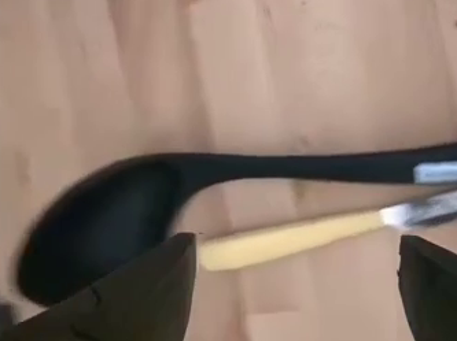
I need the approach-axis distance from the fingertips to the black ladle at (107, 221). Answer in inches. Answer: 5.1 inches
Gripper needs to go left or right to reach the black ladle at (107, 221)? Answer: Left
